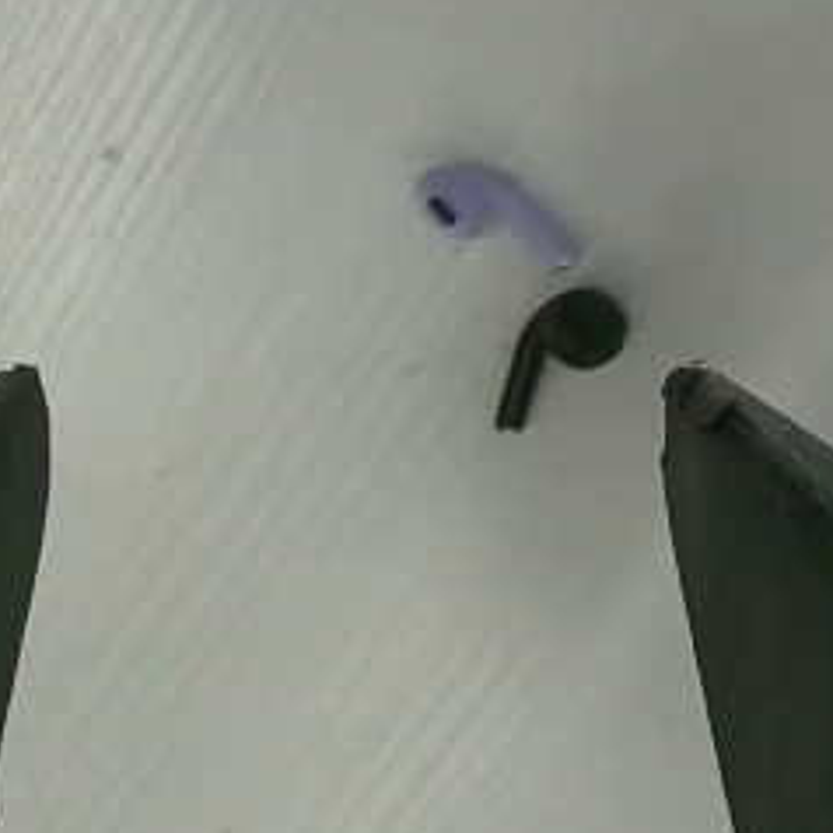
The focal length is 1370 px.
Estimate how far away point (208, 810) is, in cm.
28.0
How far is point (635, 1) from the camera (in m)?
0.25
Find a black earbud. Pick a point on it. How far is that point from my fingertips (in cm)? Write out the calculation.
Where the fingertips would meet: pixel (354, 397), depth ≈ 14.9 cm
Black earbud: pixel (575, 327), depth ≈ 25.4 cm
Ahead = object depth − fingertip depth = 25.4 − 14.9 = 10.5 cm
Right of the fingertips ≈ 4.0 cm
Down from the fingertips ≈ -0.1 cm
Distance = √(ahead² + right² + down²) = √(10.5² + 4.0² + (-0.1)²) = 11.2 cm
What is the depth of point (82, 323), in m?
0.27
